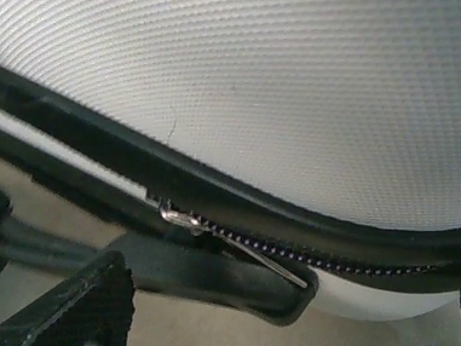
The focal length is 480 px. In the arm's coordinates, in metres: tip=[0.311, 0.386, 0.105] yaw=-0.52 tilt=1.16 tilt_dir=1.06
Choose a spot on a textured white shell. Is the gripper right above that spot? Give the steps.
Textured white shell: at (324, 6)
Where the gripper would land: (295, 273)
Gap right in the image ≈ 0.005 m
Gap up in the image ≈ 0.013 m
Image right, in the arm's axes = (cos(yaw), sin(yaw)) = (cos(-0.52), sin(-0.52)) = (0.868, -0.497)
Image up, in the arm's axes = (-sin(yaw), cos(yaw)) = (0.497, 0.868)
Move = gap right × image right + gap up × image up = 0.005 × (0.868, -0.497) + 0.013 × (0.497, 0.868) = (0.011, 0.009) m
Goal = tip + move = (0.311, 0.386) + (0.011, 0.009) = (0.322, 0.395) m
Length of the move = √(0.011² + 0.009²) = 0.014 m
Lined up (within 0.02 m)? 0.014 < 0.02, so yes
